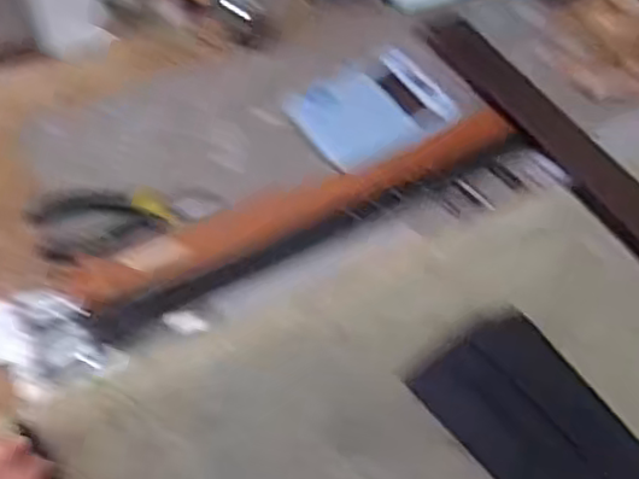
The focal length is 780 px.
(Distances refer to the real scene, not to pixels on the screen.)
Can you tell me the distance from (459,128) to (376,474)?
353mm

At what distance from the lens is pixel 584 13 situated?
892mm

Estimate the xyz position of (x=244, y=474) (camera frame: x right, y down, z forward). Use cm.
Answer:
(-4.9, 15.5, 49.9)

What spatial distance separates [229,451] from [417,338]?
0.551 feet

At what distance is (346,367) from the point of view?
22.36 inches

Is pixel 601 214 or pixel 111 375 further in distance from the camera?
pixel 601 214

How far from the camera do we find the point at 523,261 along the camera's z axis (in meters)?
0.659

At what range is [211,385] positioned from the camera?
1.797 feet

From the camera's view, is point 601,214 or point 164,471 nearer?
point 164,471

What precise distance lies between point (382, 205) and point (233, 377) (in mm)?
219

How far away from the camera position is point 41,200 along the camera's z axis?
632mm

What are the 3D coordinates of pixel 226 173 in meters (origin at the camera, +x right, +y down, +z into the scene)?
(-0.083, -0.057, 0.689)

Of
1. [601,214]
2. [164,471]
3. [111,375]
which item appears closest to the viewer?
[164,471]

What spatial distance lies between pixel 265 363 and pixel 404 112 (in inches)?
11.93

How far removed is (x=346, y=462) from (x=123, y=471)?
14.8 cm

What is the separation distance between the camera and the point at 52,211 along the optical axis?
2.066 ft

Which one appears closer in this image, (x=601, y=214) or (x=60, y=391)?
(x=60, y=391)

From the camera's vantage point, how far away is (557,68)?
82.7 cm

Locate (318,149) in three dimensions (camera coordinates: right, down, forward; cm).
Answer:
(-0.2, -8.1, 72.9)

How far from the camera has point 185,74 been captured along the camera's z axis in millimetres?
758

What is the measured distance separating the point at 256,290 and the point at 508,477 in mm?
233

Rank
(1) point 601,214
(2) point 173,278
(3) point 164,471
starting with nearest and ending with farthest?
1. (3) point 164,471
2. (2) point 173,278
3. (1) point 601,214

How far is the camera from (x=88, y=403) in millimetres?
527
